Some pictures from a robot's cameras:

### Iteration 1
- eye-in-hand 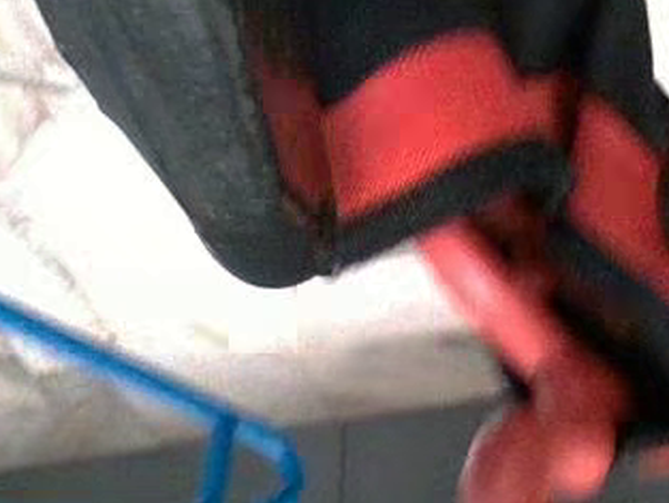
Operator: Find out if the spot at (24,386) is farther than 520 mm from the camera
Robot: Yes.
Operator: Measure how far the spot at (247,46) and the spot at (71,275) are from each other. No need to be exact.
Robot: About 1051 mm.
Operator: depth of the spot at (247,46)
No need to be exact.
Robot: About 65 mm.

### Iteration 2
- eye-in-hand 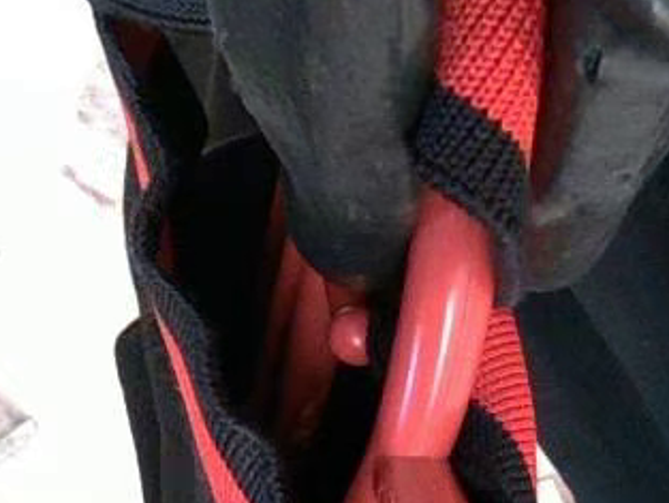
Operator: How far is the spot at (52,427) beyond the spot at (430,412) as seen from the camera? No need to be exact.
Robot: About 997 mm.
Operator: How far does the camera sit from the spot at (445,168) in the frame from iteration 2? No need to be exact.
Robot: About 61 mm.

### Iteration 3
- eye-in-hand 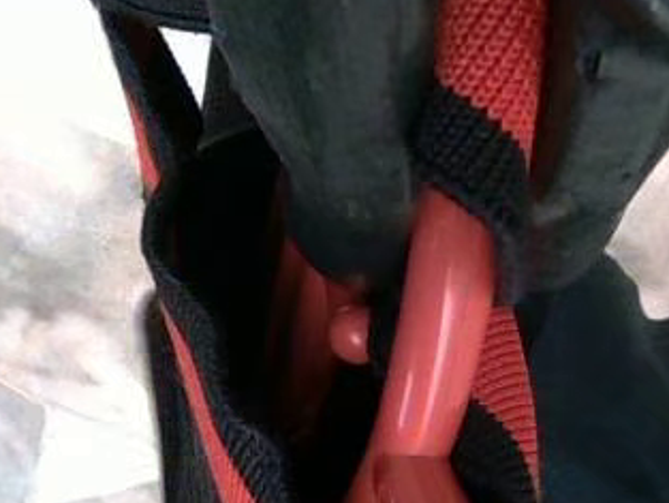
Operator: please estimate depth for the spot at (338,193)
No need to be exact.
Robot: About 68 mm.
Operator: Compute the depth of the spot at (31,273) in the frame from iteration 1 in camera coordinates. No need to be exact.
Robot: About 1067 mm.
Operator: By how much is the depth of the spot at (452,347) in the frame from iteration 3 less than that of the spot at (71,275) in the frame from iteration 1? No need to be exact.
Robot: 998 mm.

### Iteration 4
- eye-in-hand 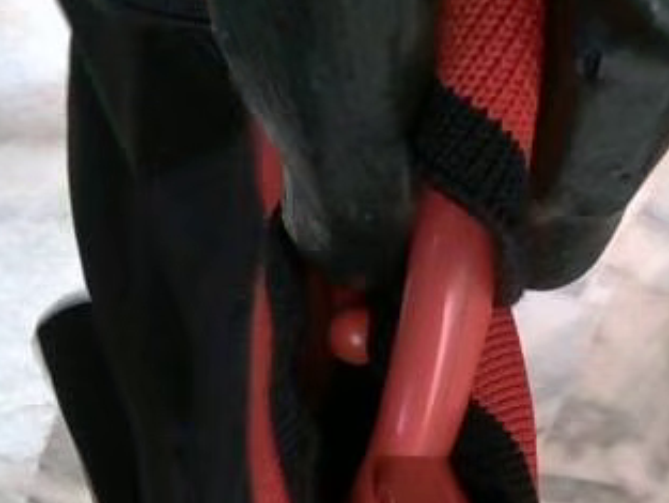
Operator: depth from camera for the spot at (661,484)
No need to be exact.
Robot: About 1332 mm.
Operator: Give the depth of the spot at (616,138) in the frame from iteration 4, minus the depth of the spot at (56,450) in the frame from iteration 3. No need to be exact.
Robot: -993 mm.
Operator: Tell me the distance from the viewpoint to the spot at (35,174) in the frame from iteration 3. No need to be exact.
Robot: About 856 mm.

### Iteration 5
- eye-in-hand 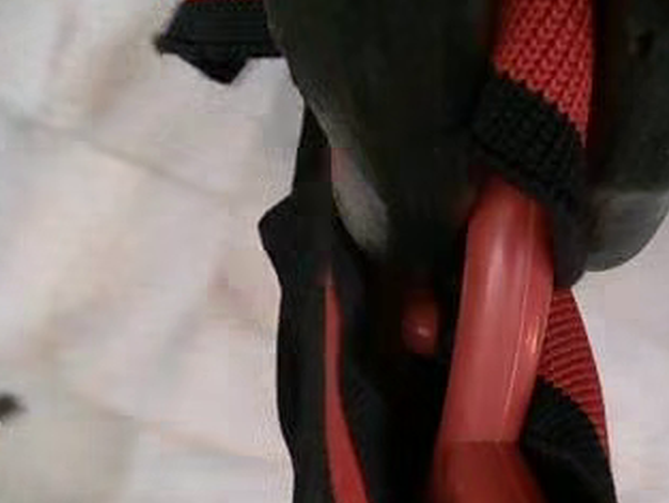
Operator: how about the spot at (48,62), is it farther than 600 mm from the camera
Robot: Yes.

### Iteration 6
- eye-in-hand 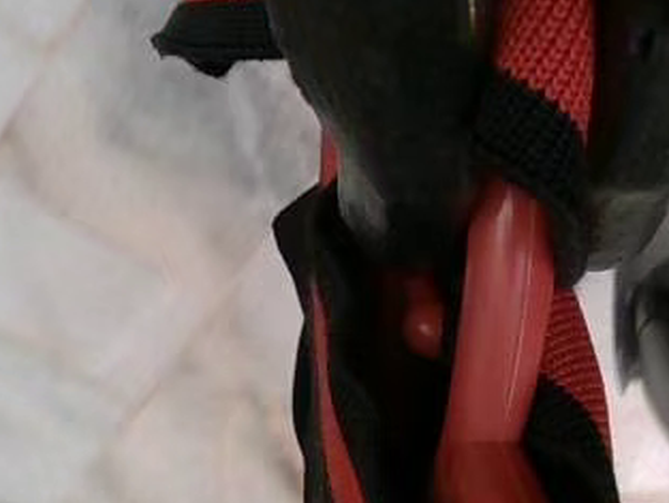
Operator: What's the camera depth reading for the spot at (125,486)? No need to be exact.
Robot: About 918 mm.
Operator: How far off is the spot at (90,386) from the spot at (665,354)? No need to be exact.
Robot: About 658 mm.
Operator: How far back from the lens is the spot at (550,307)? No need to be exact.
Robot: About 70 mm.
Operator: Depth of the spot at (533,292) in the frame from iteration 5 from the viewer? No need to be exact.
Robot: About 67 mm.
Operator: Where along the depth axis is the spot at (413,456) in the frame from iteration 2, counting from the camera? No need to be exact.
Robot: About 73 mm.
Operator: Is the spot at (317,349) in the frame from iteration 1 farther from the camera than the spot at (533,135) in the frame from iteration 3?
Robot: Yes.
